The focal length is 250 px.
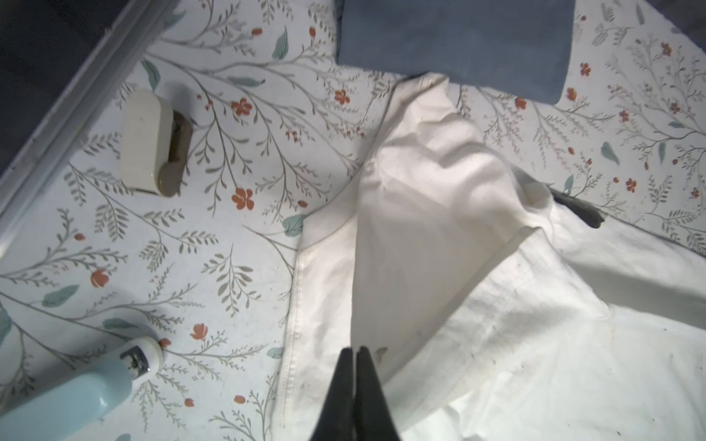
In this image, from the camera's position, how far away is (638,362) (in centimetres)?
27.8

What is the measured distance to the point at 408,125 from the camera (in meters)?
0.230

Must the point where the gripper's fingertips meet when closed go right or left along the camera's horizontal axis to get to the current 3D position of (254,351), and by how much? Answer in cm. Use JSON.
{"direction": "left", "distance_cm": 8.1}

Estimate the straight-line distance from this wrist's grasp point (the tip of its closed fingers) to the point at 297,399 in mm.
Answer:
152

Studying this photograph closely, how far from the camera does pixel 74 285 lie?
183mm

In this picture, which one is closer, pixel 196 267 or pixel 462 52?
pixel 196 267

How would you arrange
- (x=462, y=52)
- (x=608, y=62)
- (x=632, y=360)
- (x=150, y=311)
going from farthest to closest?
1. (x=608, y=62)
2. (x=632, y=360)
3. (x=462, y=52)
4. (x=150, y=311)

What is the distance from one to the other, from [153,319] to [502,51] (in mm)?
377

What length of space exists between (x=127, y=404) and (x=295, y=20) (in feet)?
1.077

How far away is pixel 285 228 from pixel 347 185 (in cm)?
6.6

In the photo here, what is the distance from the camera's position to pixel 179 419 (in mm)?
190

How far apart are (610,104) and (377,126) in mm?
302

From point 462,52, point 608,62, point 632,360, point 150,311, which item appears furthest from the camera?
point 608,62

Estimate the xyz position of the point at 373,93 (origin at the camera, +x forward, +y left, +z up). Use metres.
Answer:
(0.242, -0.020, 0.117)

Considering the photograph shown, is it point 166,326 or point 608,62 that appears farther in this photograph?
point 608,62

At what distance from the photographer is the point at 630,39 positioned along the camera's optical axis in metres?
0.318

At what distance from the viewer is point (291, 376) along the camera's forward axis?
0.208 meters

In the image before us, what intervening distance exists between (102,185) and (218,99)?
0.108 meters

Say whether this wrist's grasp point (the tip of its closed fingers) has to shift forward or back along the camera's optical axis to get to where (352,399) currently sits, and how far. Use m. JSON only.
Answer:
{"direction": "back", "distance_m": 0.024}

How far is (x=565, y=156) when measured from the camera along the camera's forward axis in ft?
0.928

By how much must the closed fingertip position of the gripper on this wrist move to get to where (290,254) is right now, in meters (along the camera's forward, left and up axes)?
(0.122, 0.054, 0.024)

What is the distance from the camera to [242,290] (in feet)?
0.676

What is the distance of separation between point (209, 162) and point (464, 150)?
22.6 centimetres

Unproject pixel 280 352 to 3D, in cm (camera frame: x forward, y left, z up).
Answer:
(20.8, 6.1, -10.4)

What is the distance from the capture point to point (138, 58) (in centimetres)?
20.5

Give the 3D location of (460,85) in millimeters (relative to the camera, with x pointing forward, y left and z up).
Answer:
(262, -113, 134)

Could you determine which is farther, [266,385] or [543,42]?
[543,42]
